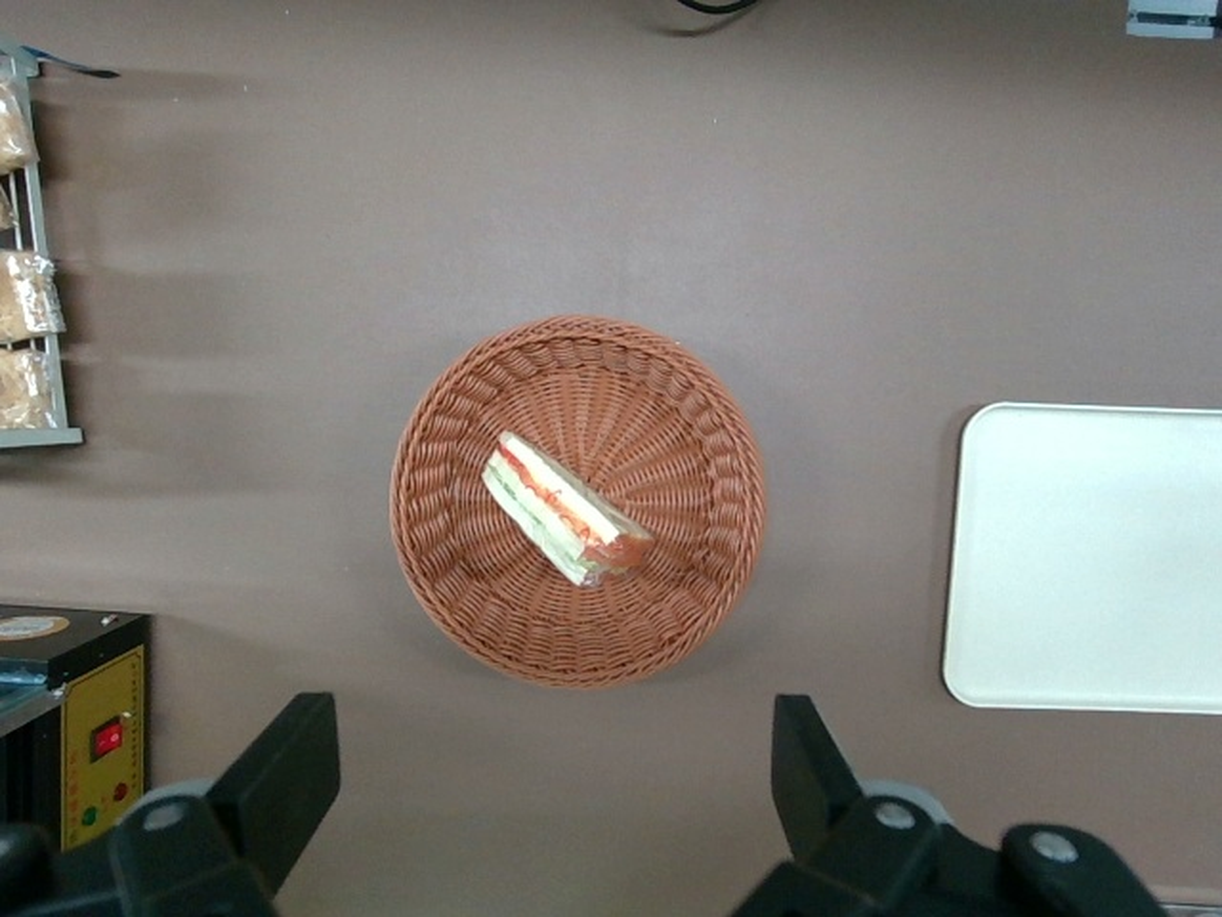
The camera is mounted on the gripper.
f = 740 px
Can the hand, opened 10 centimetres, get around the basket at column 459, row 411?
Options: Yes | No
No
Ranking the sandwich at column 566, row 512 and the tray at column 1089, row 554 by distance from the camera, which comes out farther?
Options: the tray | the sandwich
the tray
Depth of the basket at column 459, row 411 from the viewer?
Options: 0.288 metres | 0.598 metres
0.598 metres
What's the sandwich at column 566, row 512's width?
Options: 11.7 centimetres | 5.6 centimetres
5.6 centimetres
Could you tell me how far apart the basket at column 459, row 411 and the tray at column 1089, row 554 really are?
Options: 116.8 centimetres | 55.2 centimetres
55.2 centimetres
